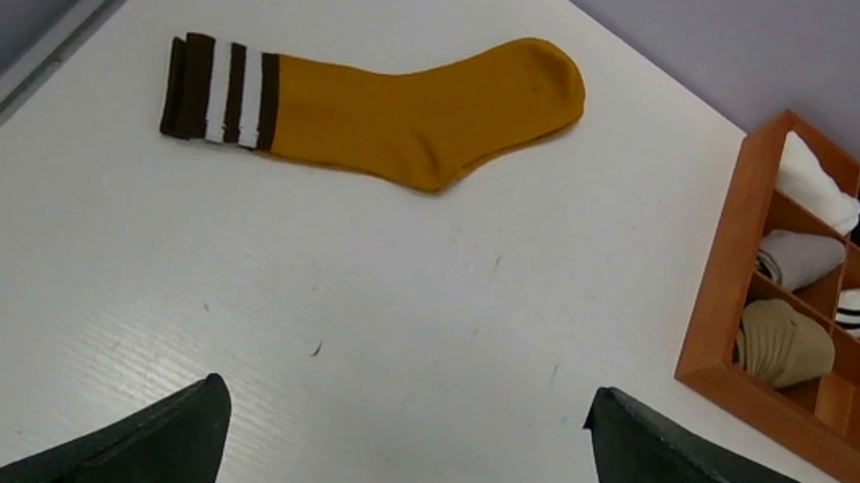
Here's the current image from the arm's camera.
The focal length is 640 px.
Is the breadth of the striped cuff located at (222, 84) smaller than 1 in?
No
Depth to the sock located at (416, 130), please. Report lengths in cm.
44.7 cm
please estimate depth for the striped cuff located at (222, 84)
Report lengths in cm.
40.3 cm
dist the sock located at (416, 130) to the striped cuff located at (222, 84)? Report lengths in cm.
13.2 cm
